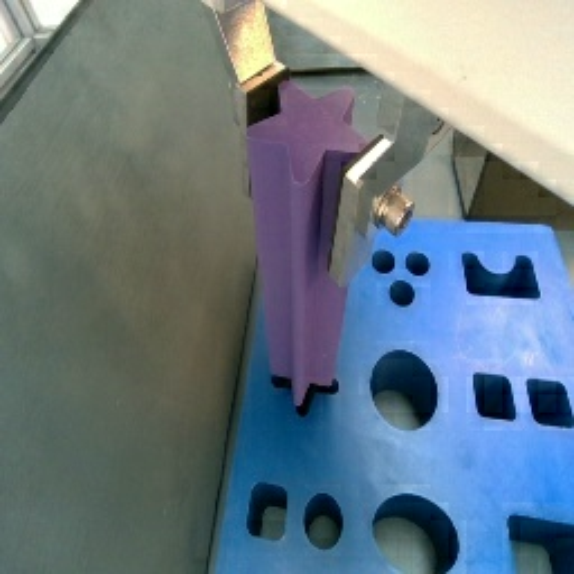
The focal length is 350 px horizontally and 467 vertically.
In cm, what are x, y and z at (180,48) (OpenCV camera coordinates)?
(-10.2, -18.6, 35.8)

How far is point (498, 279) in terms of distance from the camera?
26.9 centimetres

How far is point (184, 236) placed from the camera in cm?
29.9

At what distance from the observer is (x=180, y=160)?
319 mm

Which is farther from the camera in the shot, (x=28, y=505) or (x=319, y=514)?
(x=319, y=514)

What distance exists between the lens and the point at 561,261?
10.41 inches

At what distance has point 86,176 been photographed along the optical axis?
0.25 metres

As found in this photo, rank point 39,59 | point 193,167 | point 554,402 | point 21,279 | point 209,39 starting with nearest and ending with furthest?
point 21,279, point 554,402, point 39,59, point 193,167, point 209,39

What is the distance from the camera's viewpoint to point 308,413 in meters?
0.23

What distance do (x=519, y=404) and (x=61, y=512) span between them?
10.81 inches

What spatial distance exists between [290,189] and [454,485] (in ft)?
0.56

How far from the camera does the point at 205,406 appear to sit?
0.27 metres

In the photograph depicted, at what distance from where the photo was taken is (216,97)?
377mm

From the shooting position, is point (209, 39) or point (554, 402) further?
point (209, 39)

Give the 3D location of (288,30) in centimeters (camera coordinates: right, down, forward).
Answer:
(1.1, -28.0, 50.1)

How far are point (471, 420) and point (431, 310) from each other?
6.4 centimetres

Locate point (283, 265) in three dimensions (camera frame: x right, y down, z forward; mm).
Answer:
(1, -8, 150)

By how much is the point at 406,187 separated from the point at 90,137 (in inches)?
12.19

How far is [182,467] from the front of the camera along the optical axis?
0.804 ft

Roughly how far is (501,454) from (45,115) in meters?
0.34

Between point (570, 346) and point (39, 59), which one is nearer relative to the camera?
point (570, 346)

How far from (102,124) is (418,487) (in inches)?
11.64

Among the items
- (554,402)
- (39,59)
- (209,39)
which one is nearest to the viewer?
(554,402)
